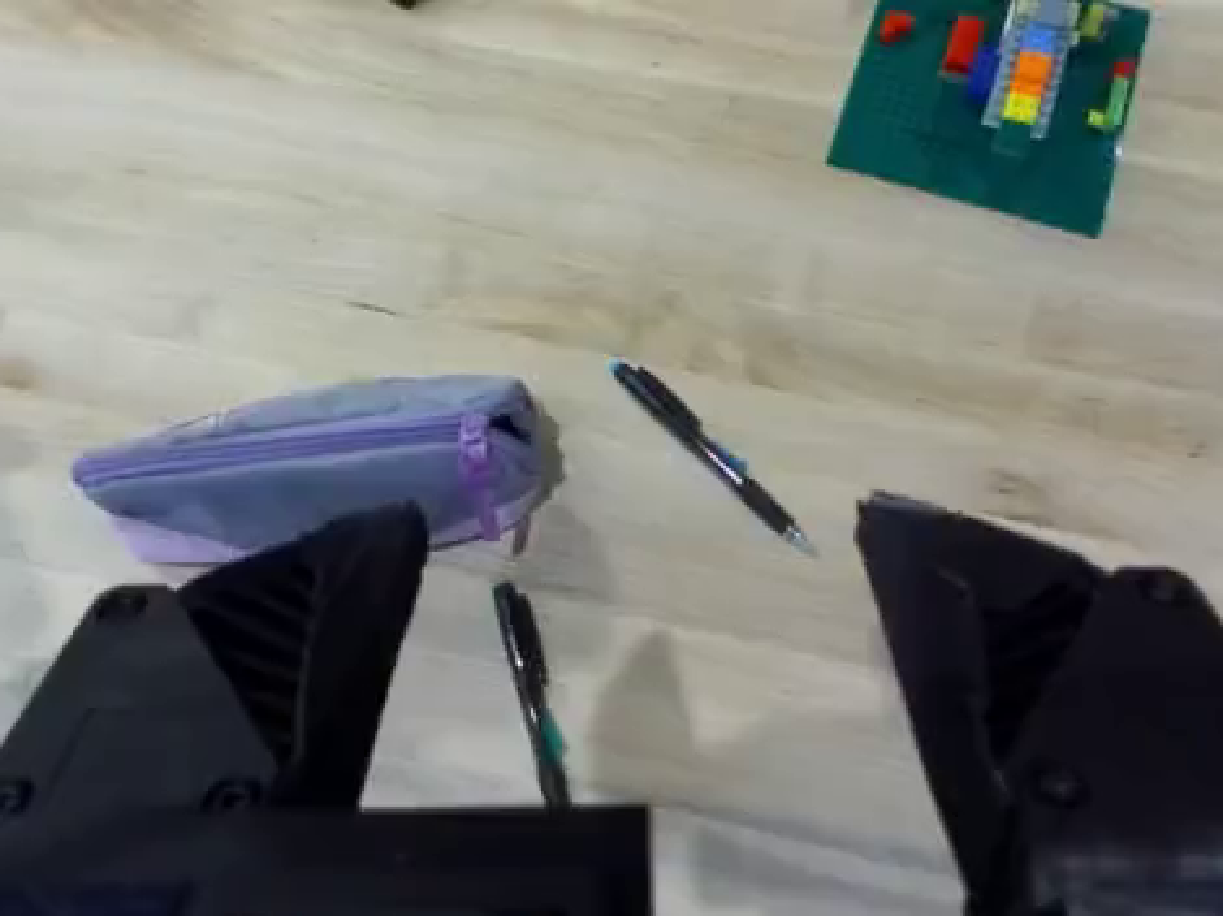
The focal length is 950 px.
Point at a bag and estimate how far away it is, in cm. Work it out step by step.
Pixel: (313, 467)
Edge pixels: (77, 488), (547, 453)
Size in pixels = √((547 - 77)² + (488 - 453)²) = 471 px
True size ≈ 21.2 cm
Depth = focal length · true size / size in pixels = 950 · 21.2 / 471 = 42.8 cm
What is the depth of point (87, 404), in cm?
53.3
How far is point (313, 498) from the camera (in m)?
0.440
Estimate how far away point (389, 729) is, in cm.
47.9
